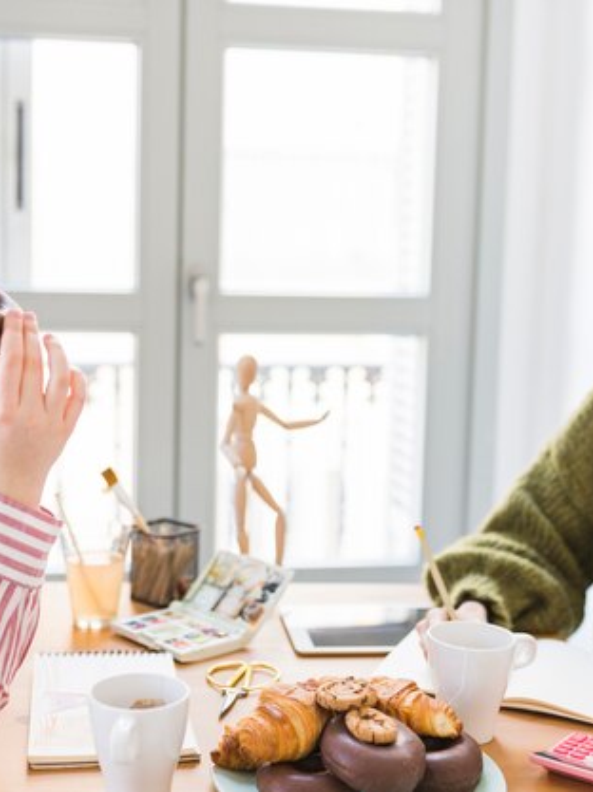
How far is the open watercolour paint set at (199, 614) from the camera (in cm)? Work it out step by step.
Opposite edges: (146, 649), (274, 564)
Physical span ≈ 20.6 cm
Span in pixels = √((274 − 146)² + (649 − 564)²) = 154 px
Focal length ≈ 1060 px
Depth = focal length × physical span / span in pixels = 1060 × 20.6 / 154 = 141.8 cm
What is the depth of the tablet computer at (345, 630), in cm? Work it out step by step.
Opposite edges: (281, 617), (425, 615)
Physical span ≈ 19.5 cm
Span in pixels = √((425 − 281)² + (617 − 615)²) = 144 px
Depth = focal length × physical span / span in pixels = 1060 × 19.5 / 144 = 143.5 cm
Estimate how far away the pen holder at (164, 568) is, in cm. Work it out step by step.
Opposite edges: (164, 517), (164, 607)
Physical span ≈ 12.7 cm
Span in pixels = 607 − 517 = 90 px
Depth = focal length × physical span / span in pixels = 1060 × 12.7 / 90 = 149.6 cm
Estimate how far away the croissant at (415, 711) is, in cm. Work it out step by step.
Opposite edges: (371, 678), (459, 736)
Physical span ≈ 9.2 cm
Span in pixels = √((459 − 371)² + (736 − 678)²) = 105 px
Depth = focal length × physical span / span in pixels = 1060 × 9.2 / 105 = 92.9 cm
